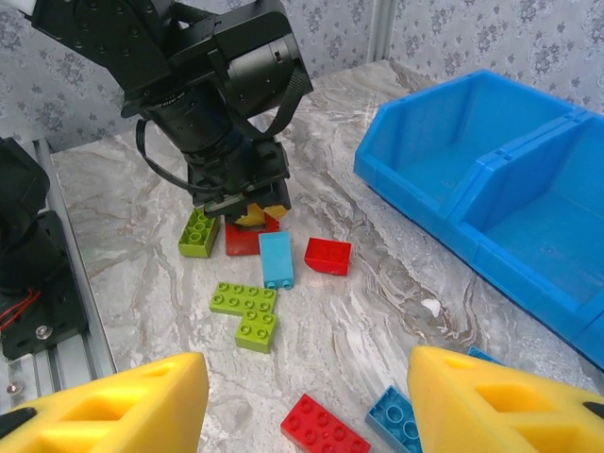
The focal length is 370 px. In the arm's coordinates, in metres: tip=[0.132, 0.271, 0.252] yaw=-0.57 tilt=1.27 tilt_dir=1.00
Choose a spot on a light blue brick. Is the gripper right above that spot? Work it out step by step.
Light blue brick: at (396, 419)
Where the gripper would land: below the image
Gap right in the image ≈ 0.071 m
Gap up in the image ≈ 0.064 m
Image right, in the arm's axes = (cos(yaw), sin(yaw)) = (cos(-0.57), sin(-0.57)) = (0.842, -0.540)
Image up, in the arm's axes = (-sin(yaw), cos(yaw)) = (0.540, 0.842)
Move = gap right × image right + gap up × image up = 0.071 × (0.842, -0.540) + 0.064 × (0.540, 0.842) = (0.094, 0.016) m
Target = tip + move = (0.132, 0.271) + (0.094, 0.016) = (0.226, 0.287) m
Length of the move = √(0.094² + 0.016²) = 0.095 m
Lined up (within 0.02 m)? 0.095 ≥ 0.02, so no
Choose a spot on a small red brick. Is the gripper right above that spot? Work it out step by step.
Small red brick: at (327, 256)
Where the gripper would land: below the image
Gap right in the image ≈ 0.024 m
Gap up in the image ≈ 0.227 m
Image right, in the arm's axes = (cos(yaw), sin(yaw)) = (cos(-0.57), sin(-0.57)) = (0.842, -0.540)
Image up, in the arm's axes = (-sin(yaw), cos(yaw)) = (0.540, 0.842)
Move = gap right × image right + gap up × image up = 0.024 × (0.842, -0.540) + 0.227 × (0.540, 0.842) = (0.143, 0.178) m
Target = tip + move = (0.132, 0.271) + (0.143, 0.178) = (0.275, 0.449) m
Length of the move = √(0.143² + 0.178²) = 0.228 m
Lined up (within 0.02 m)? 0.228 ≥ 0.02, so no
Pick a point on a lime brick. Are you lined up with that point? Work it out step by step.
Lime brick: at (199, 233)
Where the gripper would land: below the image
Gap right in the image ≈ -0.120 m
Gap up in the image ≈ 0.259 m
Image right, in the arm's axes = (cos(yaw), sin(yaw)) = (cos(-0.57), sin(-0.57)) = (0.842, -0.540)
Image up, in the arm's axes = (-sin(yaw), cos(yaw)) = (0.540, 0.842)
Move = gap right × image right + gap up × image up = -0.120 × (0.842, -0.540) + 0.259 × (0.540, 0.842) = (0.039, 0.283) m
Target = tip + move = (0.132, 0.271) + (0.039, 0.283) = (0.171, 0.554) m
Length of the move = √(0.039² + 0.283²) = 0.286 m
Lined up (within 0.02 m)? 0.286 ≥ 0.02, so no
